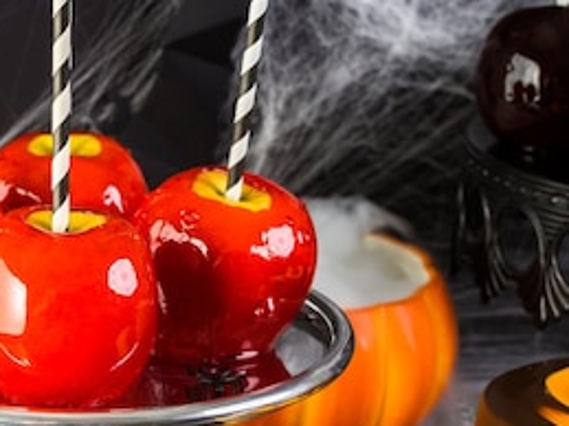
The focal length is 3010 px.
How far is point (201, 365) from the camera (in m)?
1.212
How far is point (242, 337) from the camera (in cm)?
121.3
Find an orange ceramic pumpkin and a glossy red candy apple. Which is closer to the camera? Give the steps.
Orange ceramic pumpkin: pixel (372, 372), depth: about 144.5 cm
Glossy red candy apple: pixel (225, 266), depth: about 119.2 cm
Depths: 119.2 < 144.5
Closer: glossy red candy apple
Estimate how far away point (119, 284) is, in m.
1.143
